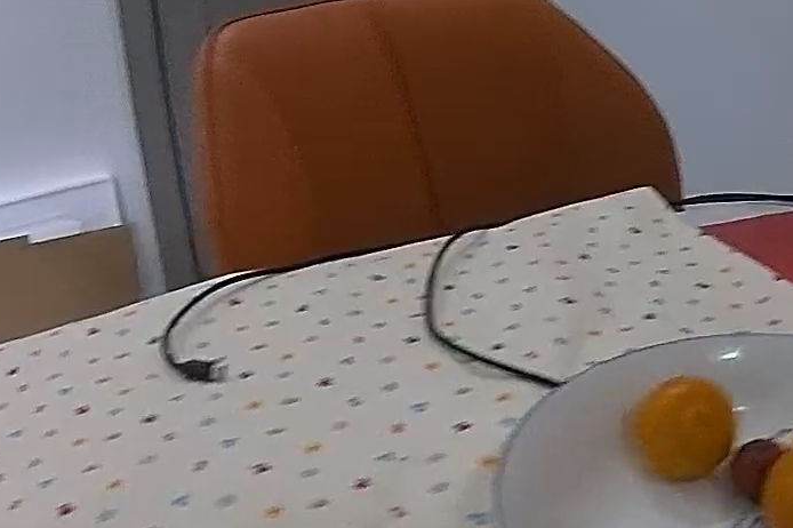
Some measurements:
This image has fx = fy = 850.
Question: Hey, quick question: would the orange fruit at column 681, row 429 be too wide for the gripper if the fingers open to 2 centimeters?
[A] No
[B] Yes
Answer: B

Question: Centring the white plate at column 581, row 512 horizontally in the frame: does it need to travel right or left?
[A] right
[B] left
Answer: B

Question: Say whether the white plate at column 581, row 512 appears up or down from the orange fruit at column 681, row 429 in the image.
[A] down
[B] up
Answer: A

